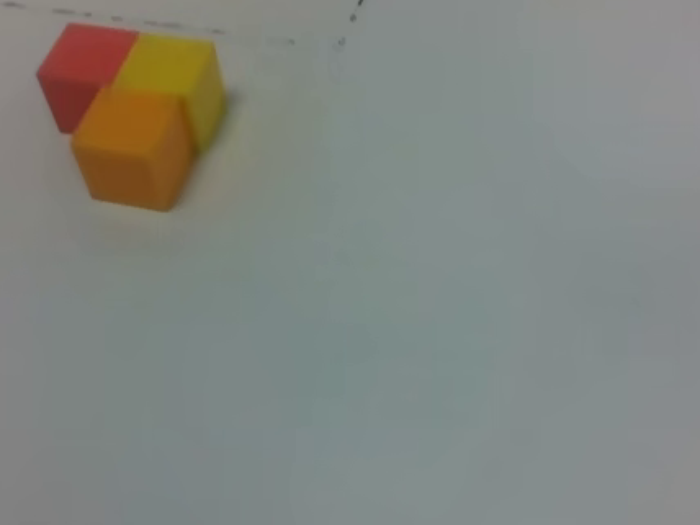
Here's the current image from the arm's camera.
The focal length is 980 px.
Operator: At what distance from the camera does pixel [280, 396] appear, in mm? A rough figure will do. Just the number.
Robot: 410
Operator: I want to know how far pixel [77, 116] is from the camera. Measure in mm. A rough figure will do. Just the number.
Robot: 507
Operator: Pixel [226, 465] nearer to the lens than pixel [327, 23]? Return a boolean.
Robot: true
